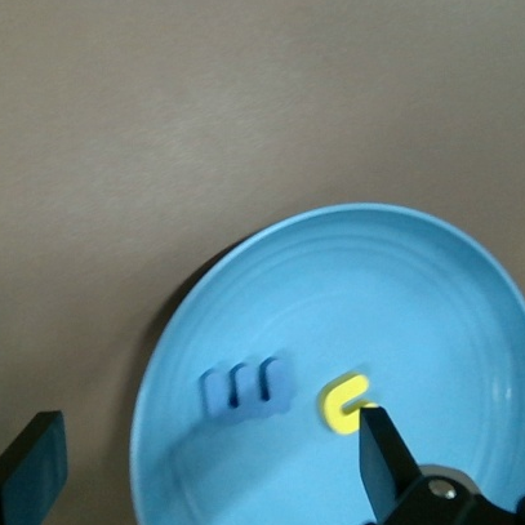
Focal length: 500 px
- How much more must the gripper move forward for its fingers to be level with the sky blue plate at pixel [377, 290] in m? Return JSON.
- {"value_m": 0.073}
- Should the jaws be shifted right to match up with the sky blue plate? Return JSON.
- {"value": true}
